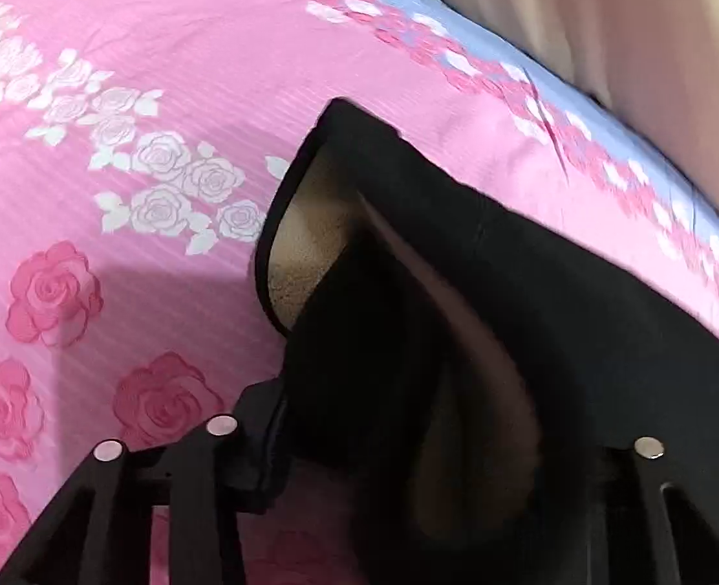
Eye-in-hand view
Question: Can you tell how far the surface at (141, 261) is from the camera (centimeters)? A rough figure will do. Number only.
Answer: 12

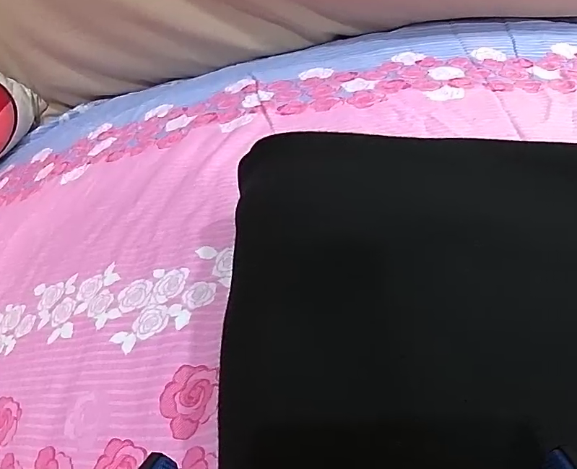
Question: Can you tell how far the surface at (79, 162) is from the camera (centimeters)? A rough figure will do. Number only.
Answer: 48

